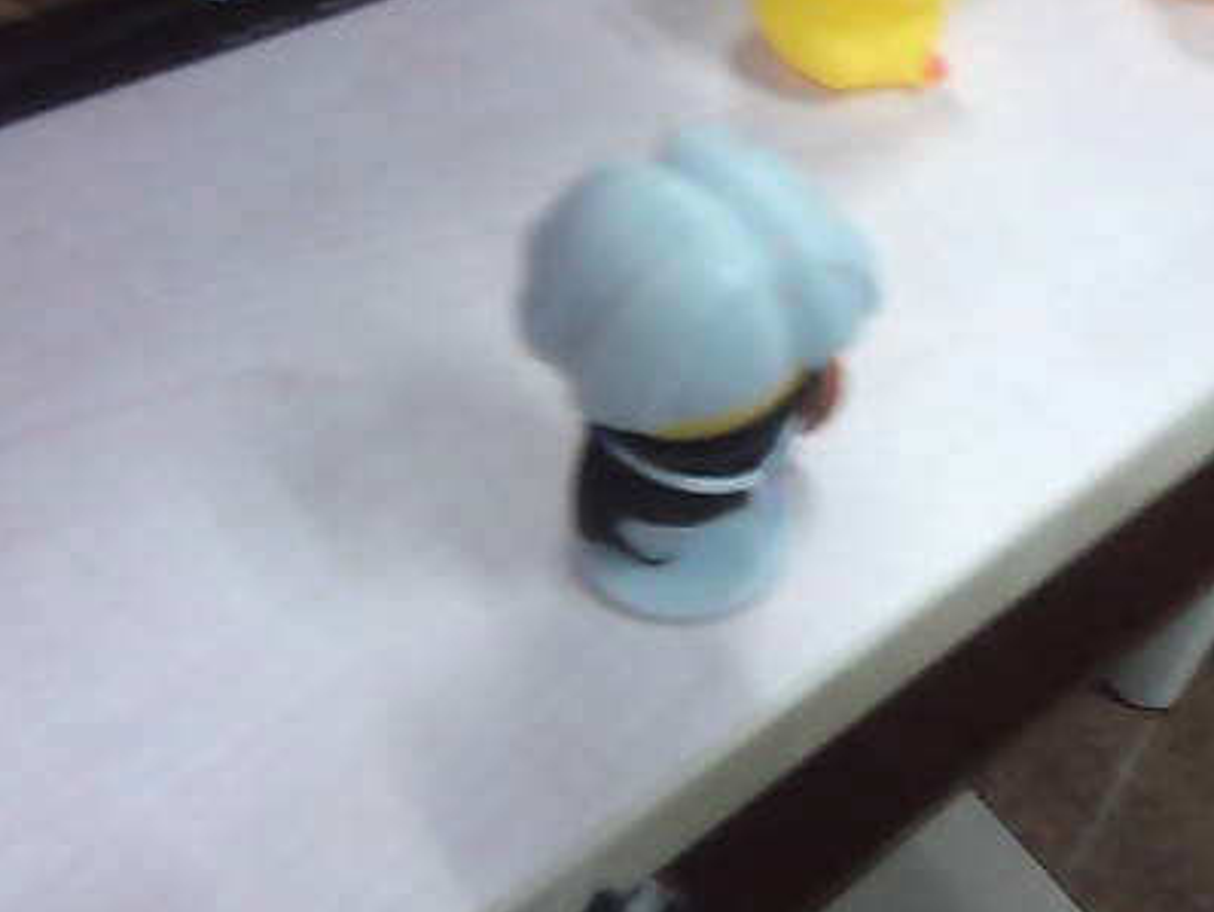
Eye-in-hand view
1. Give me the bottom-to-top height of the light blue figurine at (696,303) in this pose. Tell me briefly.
It stands 0.064m high.
